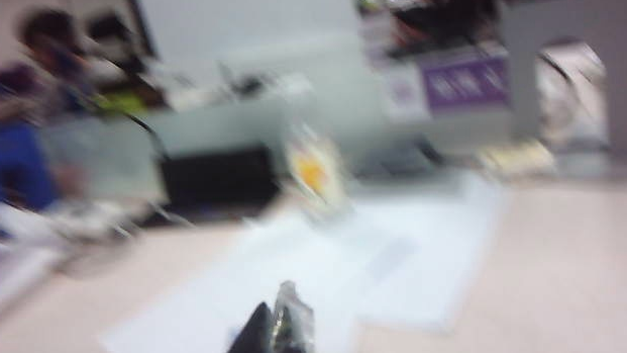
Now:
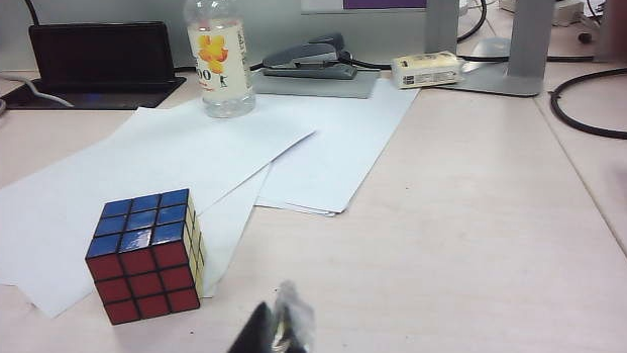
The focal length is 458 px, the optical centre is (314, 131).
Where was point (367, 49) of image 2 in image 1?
[455, 144]
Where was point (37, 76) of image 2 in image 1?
[165, 200]
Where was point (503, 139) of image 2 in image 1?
[609, 235]
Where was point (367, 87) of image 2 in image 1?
[458, 187]
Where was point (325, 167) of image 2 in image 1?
[425, 277]
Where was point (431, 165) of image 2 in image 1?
[534, 270]
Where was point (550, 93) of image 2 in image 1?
out of view
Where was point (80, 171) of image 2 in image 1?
[204, 290]
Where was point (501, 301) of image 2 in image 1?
out of view
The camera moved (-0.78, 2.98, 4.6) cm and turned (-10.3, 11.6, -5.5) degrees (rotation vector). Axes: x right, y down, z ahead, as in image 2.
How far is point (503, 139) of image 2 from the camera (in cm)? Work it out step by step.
In image 1: (609, 235)
Lens distortion: small
Without the rotation = (609, 235) rotated by (10.3, -11.6, 5.5) degrees = (480, 165)
Shift in y = 165 - 139 = 26 px
Pixels from centre = 165 - 131 = 34 px
Depth = (focal length * move down - pixels from centre * move ahead) / shift = (458 * 2.98 - 34 * 4.6) / 26 = (1364.84 - 156.4) / 26 = 1208.44 / 26 = 46.5 cm
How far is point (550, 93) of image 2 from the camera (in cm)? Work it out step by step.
In image 1: out of view, so can't triangulate
Depth: about 55.3 cm
